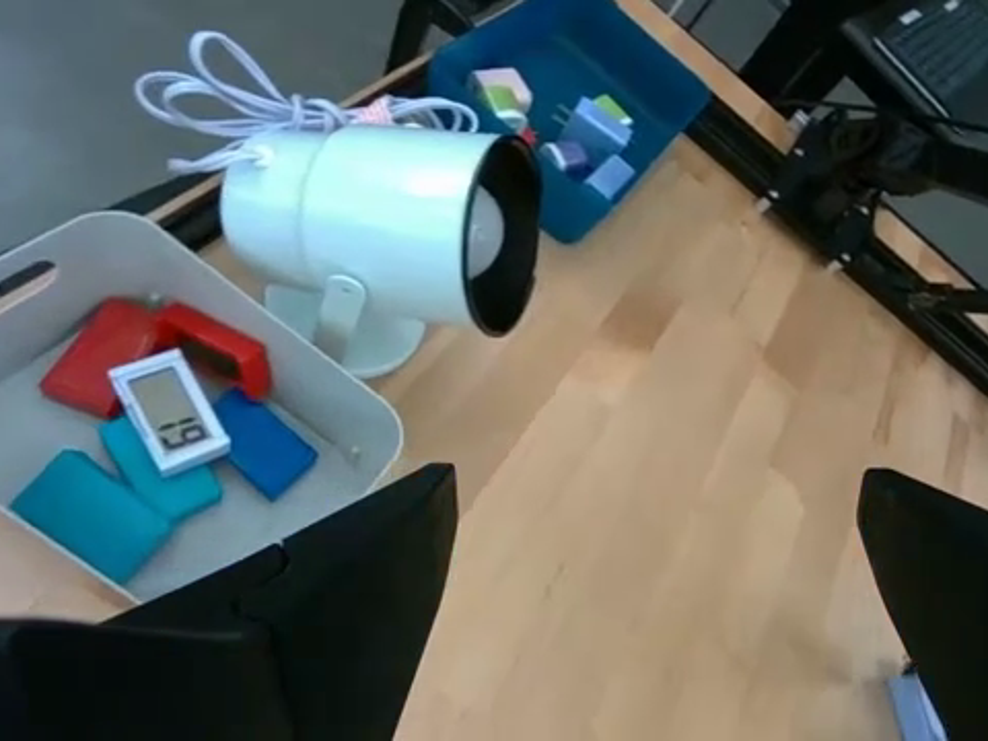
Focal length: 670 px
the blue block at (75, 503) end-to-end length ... 6.5 centimetres
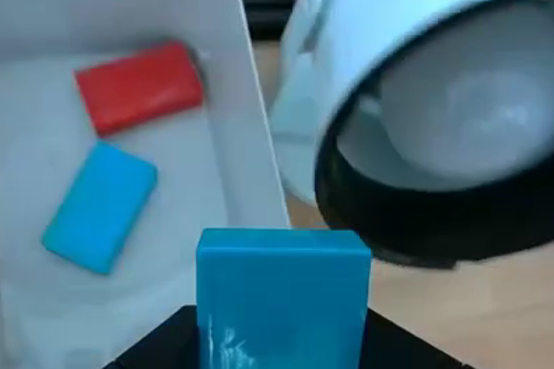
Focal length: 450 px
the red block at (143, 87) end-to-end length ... 6.1 centimetres
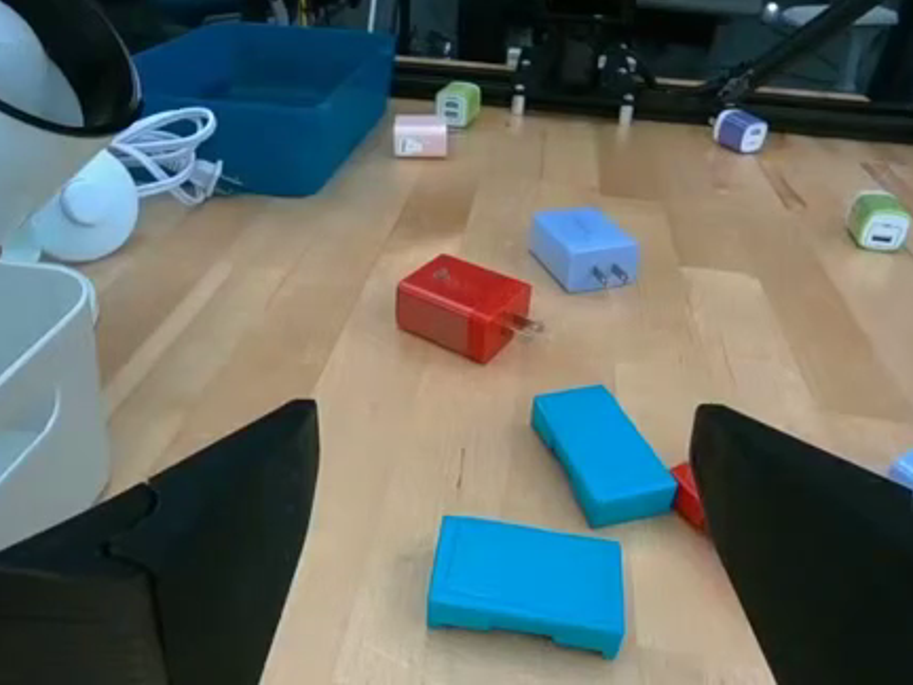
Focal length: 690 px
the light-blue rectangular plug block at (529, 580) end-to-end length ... 6.1 centimetres
